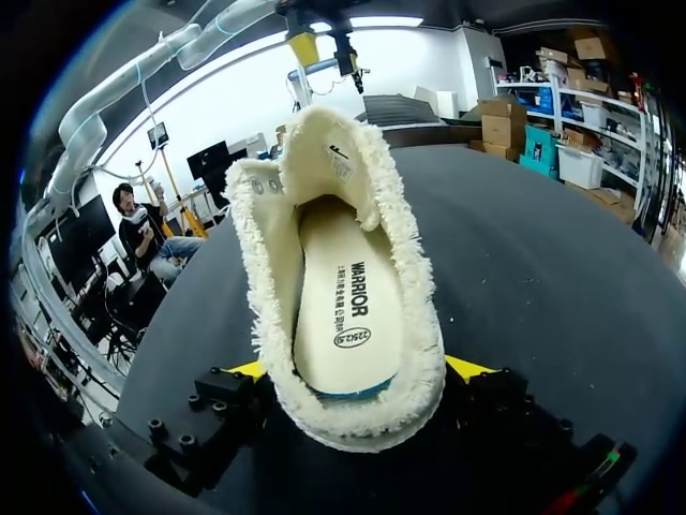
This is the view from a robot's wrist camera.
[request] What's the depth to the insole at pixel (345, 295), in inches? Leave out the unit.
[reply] 4.1
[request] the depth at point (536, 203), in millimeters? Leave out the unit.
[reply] 227
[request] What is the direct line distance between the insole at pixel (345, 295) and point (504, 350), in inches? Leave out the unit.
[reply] 3.6
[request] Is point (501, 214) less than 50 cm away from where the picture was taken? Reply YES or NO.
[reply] YES
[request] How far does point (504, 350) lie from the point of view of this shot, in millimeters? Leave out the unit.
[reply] 98
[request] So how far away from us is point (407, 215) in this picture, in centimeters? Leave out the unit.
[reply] 7.6
